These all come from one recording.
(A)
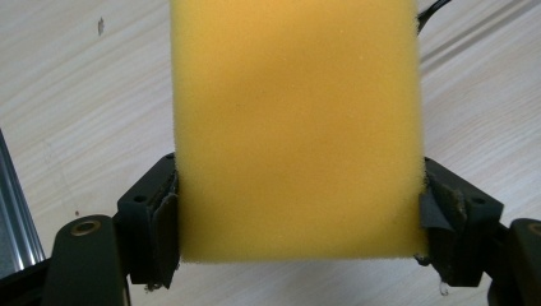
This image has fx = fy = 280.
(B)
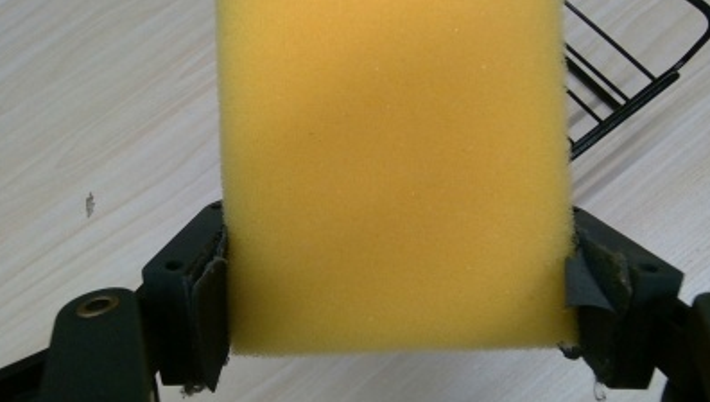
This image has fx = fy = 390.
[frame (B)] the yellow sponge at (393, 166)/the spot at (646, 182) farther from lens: the spot at (646, 182)
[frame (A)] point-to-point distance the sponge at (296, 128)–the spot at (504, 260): 6 centimeters
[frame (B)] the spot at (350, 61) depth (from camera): 8 centimeters
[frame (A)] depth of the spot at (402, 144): 8 centimeters
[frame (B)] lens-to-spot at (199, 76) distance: 26 centimeters
